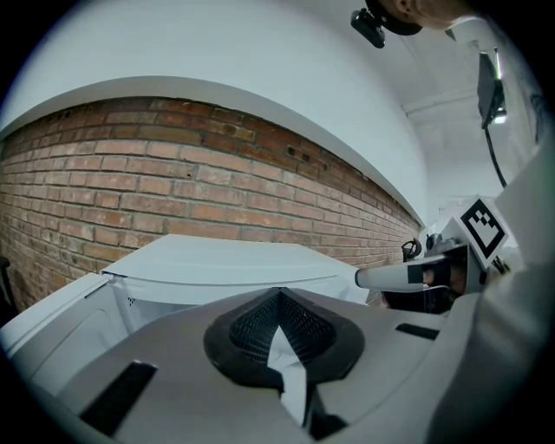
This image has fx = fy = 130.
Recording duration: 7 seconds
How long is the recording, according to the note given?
7 seconds
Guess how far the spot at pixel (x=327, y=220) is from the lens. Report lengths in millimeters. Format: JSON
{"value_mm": 610}
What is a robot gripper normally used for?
Grasping and holding objects
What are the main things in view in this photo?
A brick wall with white wall above it, a white appliance-like object, a black-and-white square marker and a gripper with black ribbed fingers.
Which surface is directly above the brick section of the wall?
A smooth white wall surface is above the bricks.
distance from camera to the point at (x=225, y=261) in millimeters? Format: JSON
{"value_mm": 211}
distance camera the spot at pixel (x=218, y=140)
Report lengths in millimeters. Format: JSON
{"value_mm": 374}
